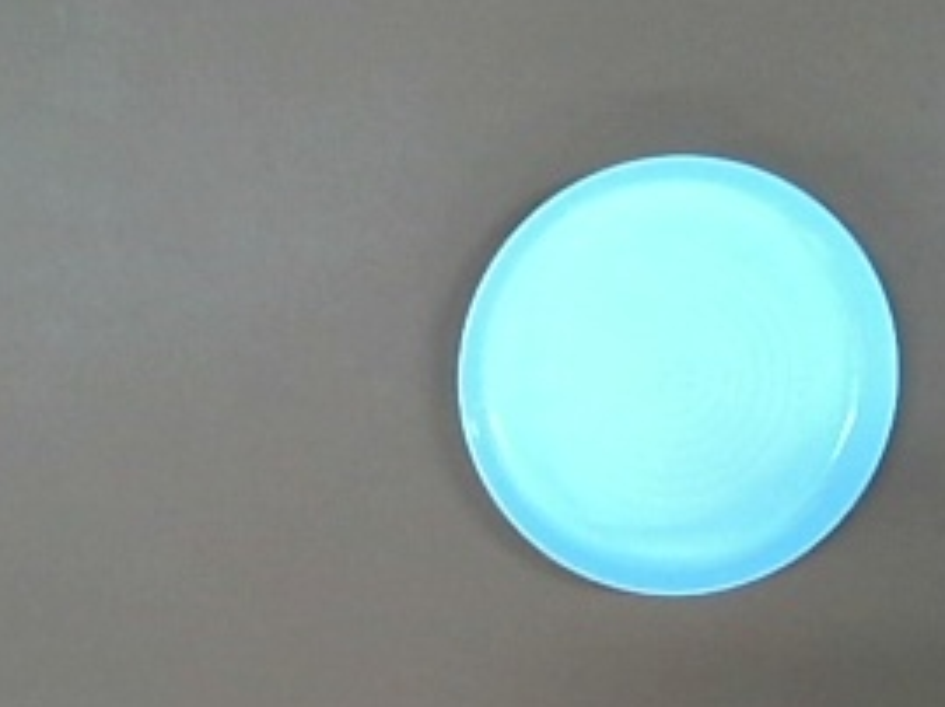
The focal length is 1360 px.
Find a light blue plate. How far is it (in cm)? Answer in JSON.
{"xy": [677, 334], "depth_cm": 58.3}
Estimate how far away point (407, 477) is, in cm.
60.3
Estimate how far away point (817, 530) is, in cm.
58.3
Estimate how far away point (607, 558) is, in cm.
59.3
